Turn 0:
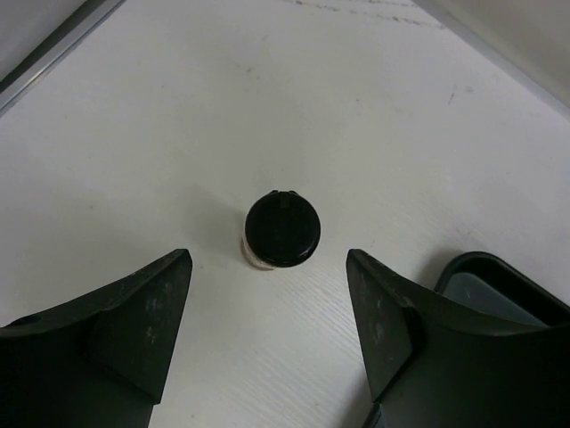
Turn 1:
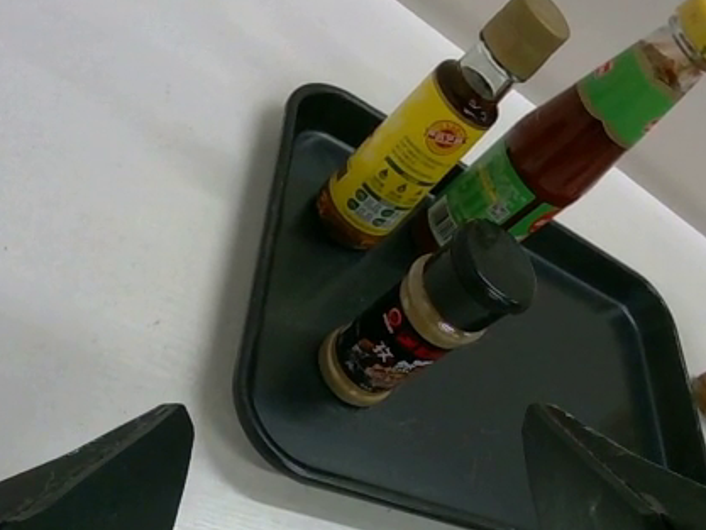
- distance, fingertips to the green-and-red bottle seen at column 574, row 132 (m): 0.231
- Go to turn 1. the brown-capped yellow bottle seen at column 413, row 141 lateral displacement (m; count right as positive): +0.023
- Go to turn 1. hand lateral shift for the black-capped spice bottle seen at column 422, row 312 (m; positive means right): +0.023
